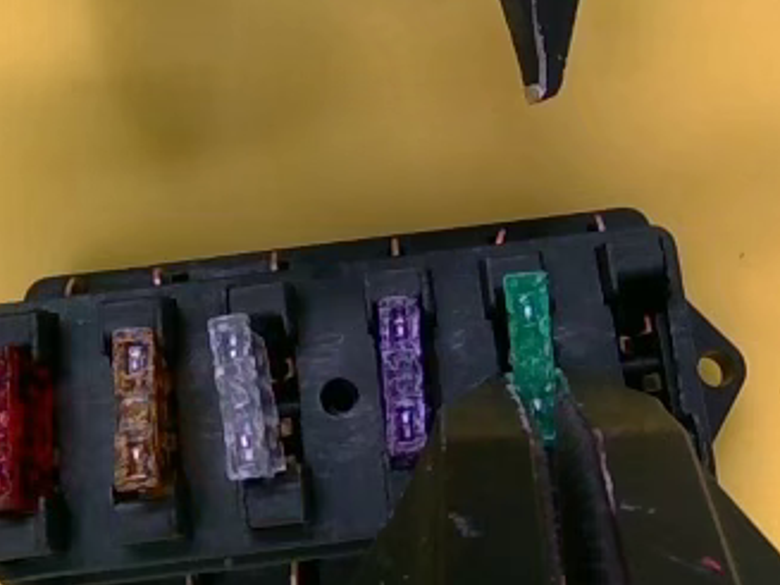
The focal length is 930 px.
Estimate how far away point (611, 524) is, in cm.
6.9
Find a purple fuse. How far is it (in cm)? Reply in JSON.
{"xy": [397, 309], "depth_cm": 11.1}
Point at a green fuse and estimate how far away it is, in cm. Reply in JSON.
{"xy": [535, 376], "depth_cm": 10.5}
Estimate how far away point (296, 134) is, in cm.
14.6
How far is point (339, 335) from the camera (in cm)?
11.6
